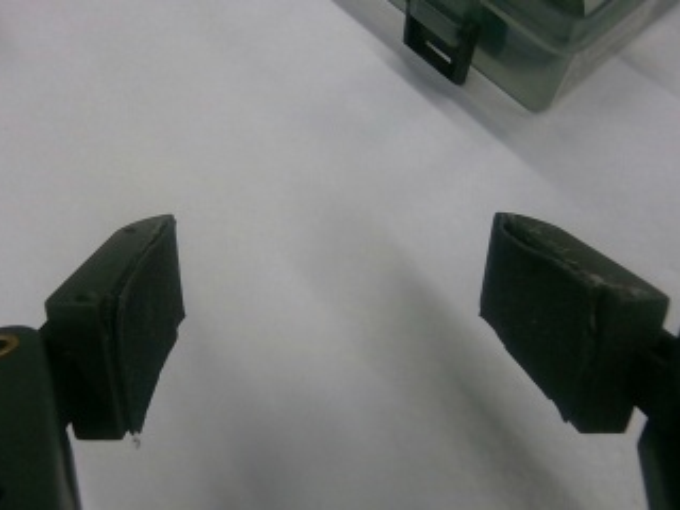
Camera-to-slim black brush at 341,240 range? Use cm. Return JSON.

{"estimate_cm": null}

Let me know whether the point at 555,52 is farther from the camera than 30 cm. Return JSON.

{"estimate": false}

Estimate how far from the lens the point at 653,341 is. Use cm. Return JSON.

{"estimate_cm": 7.4}

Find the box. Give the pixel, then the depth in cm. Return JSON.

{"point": [538, 41], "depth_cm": 12.9}

